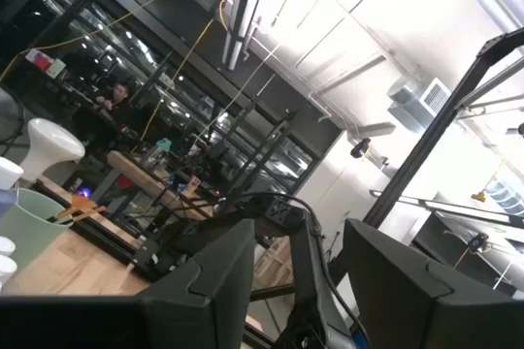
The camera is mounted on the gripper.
**Is the cap @ (0, 173) still farther away than 0.34 meters along the line the tool tip is pointing? Return a boolean.**
false

**Which way is the cap @ (0, 173) from the fingertips, left or right, and how far in metres? Count right as positive.**
-0.273

